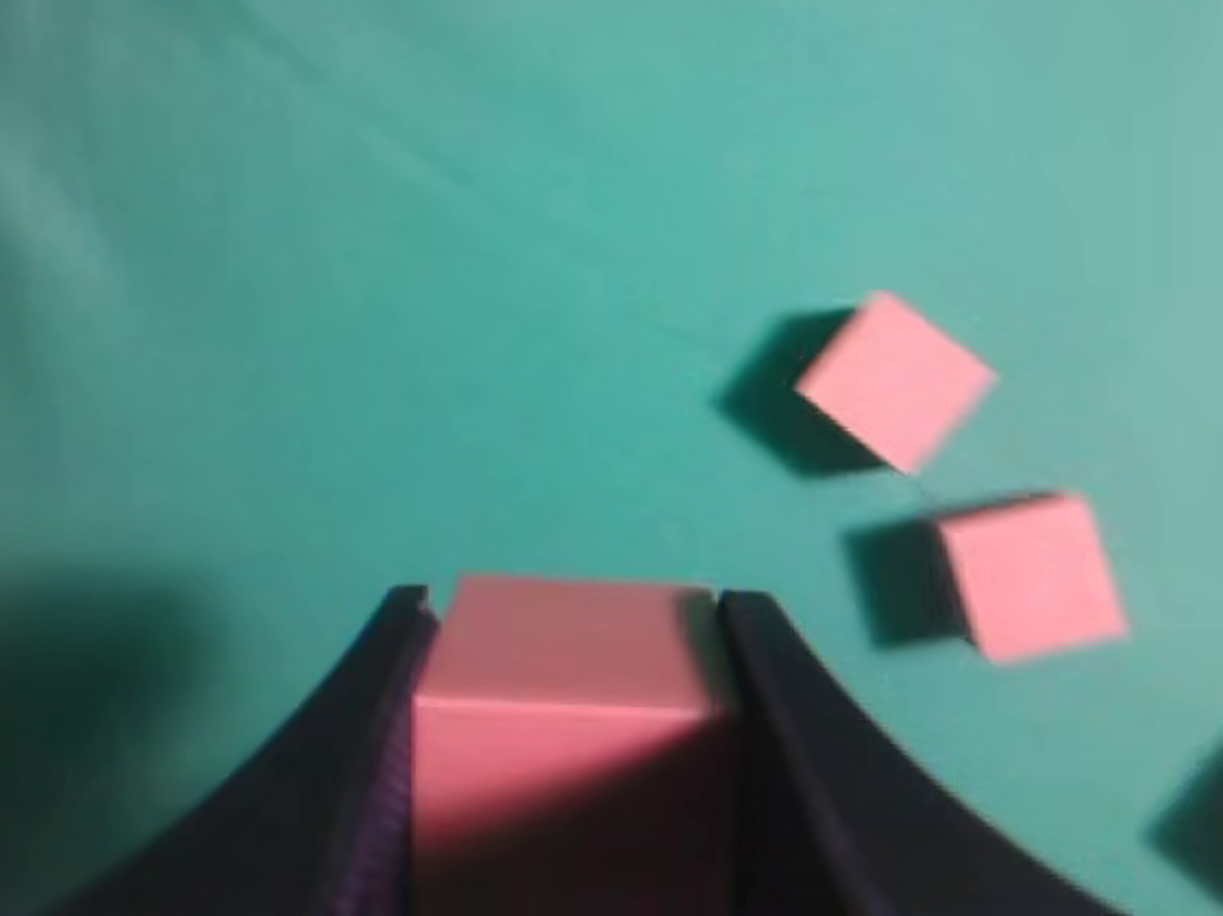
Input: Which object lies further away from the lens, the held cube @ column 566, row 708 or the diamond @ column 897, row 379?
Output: The diamond is more distant.
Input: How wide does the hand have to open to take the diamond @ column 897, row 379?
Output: My estimate is 3.2 cm.
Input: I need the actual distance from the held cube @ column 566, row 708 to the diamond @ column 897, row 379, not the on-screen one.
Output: Around 16.3 cm, point to point.
